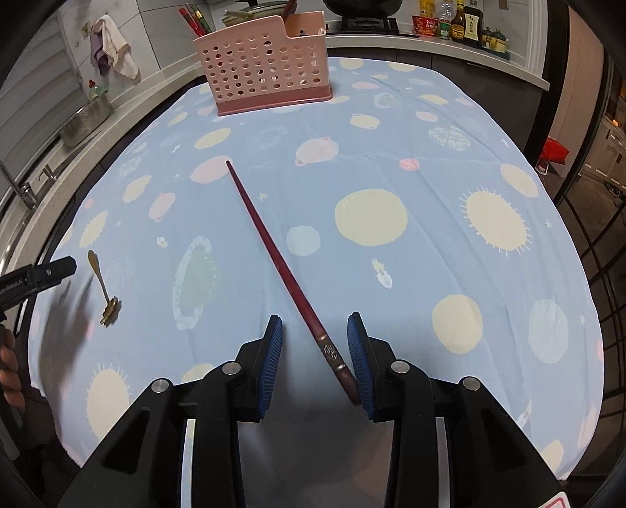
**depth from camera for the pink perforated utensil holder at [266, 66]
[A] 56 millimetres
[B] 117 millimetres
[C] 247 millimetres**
[C]

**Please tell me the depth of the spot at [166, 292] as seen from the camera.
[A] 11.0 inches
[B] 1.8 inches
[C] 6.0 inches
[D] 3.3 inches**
[C]

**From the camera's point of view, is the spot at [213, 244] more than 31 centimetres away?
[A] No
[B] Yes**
[A]

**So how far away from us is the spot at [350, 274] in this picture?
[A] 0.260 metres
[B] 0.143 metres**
[B]

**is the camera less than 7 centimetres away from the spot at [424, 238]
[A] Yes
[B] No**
[B]

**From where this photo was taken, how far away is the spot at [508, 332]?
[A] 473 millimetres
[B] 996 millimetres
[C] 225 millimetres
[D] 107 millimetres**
[D]

